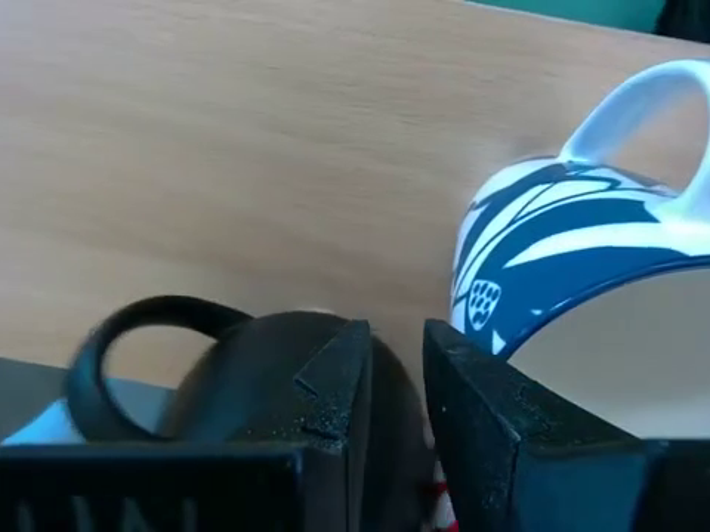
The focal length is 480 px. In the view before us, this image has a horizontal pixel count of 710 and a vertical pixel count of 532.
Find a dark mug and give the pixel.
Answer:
(224, 368)

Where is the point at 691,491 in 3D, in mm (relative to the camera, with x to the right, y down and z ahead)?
(25, 17, 35)

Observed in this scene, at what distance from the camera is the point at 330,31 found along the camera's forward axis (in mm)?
167

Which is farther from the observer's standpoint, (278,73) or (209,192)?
(209,192)

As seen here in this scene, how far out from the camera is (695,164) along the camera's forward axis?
0.180m

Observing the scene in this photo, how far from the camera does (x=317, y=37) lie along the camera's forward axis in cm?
16.8

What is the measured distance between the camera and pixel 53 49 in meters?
0.178

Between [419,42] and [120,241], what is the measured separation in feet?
0.493

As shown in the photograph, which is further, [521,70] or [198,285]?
[198,285]

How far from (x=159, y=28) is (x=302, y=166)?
0.228 feet

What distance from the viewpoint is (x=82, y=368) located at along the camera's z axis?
14.5 cm

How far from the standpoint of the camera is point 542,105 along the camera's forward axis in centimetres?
17.3

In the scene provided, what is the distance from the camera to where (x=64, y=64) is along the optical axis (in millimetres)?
180

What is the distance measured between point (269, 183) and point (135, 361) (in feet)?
0.404

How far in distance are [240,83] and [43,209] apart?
0.107 metres

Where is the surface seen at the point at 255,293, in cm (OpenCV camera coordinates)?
(-4.5, 1.2, 22.0)

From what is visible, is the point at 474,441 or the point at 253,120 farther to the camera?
the point at 253,120

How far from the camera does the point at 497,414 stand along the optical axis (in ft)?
0.209
